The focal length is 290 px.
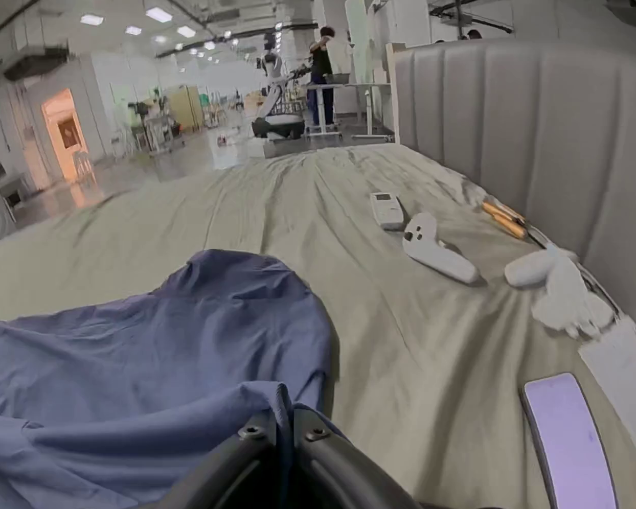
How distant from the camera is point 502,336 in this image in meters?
0.283

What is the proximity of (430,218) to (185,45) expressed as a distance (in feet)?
25.663

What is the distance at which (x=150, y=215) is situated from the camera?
66.6cm

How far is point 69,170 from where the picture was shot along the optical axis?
5214mm

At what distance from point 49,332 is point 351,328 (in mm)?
446

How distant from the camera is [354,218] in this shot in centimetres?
53.7

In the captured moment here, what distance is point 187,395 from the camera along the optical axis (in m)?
0.240

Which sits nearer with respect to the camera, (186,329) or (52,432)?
(52,432)

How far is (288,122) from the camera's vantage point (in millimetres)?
3676

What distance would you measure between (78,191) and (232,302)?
218.57 inches

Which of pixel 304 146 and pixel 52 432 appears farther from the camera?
pixel 304 146

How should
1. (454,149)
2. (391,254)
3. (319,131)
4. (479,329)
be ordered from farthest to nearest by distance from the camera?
(319,131), (454,149), (391,254), (479,329)

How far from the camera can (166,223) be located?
61.2 cm

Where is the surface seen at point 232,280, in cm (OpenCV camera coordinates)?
(-11.1, 3.3, 36.7)

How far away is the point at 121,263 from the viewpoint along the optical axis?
1.557 feet

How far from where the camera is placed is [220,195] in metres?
0.718

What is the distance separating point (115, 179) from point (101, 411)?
5.038 metres

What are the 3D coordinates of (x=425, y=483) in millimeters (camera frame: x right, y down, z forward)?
(89, 171, 167)

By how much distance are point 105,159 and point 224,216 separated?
734.7cm

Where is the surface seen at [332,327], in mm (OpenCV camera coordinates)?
(17, 81, 317)

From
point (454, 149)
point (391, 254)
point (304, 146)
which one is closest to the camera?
point (391, 254)

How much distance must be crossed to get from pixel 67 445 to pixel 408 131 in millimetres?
1105

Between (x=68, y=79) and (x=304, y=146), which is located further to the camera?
(x=68, y=79)
